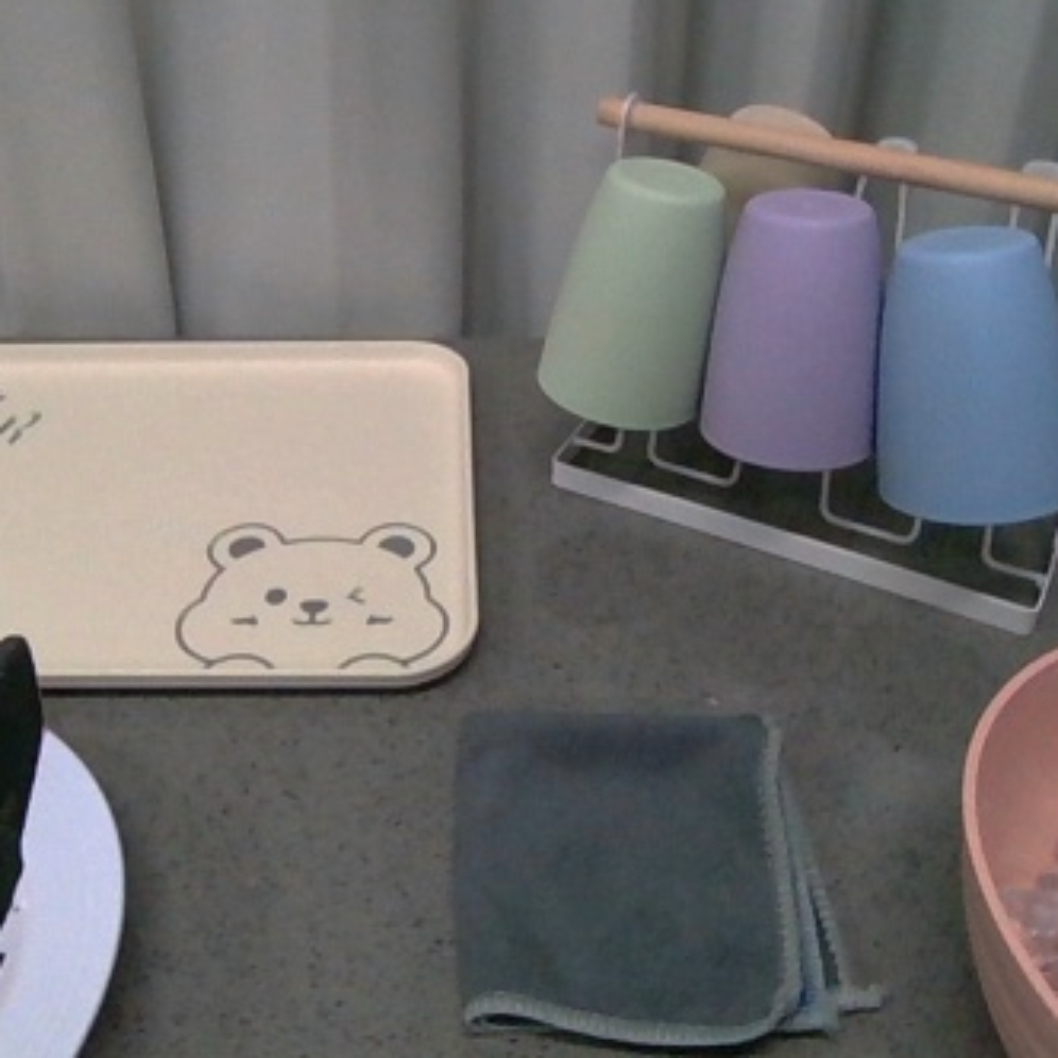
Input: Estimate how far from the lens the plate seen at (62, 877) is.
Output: 403 mm
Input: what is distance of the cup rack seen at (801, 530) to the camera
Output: 596 mm
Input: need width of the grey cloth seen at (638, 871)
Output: 122 mm
